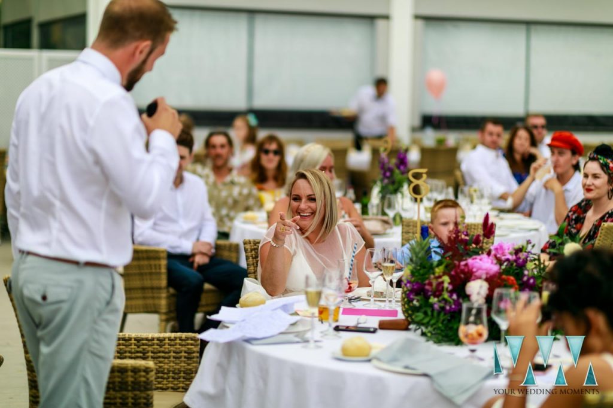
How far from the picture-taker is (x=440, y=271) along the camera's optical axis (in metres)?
4.02

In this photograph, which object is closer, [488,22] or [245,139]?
[245,139]

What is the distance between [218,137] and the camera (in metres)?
10.2

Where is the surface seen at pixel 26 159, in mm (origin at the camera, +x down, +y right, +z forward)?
(-121, -761, 3474)

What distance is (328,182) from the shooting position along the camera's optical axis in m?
5.86

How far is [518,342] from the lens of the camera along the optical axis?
3.48 m

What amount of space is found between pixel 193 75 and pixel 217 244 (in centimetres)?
1227

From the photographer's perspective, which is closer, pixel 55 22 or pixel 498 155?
pixel 498 155

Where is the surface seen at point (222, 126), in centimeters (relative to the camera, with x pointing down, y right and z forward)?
(-124, -134, 2042)

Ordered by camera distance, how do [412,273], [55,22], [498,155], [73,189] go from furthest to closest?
[55,22] > [498,155] > [412,273] > [73,189]

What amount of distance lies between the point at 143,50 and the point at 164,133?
9.5 inches

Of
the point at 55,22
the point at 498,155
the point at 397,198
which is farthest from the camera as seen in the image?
the point at 55,22

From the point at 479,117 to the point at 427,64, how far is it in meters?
1.32

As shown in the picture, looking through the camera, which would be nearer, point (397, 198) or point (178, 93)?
point (397, 198)

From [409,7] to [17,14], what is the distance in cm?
674

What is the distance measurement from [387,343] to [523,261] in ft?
1.78

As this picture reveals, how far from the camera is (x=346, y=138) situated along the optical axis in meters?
21.4

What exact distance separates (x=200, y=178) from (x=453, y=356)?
17.6ft

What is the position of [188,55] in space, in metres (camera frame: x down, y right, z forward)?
(-2.34, -1.86, 20.19)

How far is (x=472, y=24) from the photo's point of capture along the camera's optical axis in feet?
72.1

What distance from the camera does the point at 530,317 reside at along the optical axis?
11.3ft

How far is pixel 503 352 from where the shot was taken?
368 cm

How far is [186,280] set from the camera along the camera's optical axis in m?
7.61
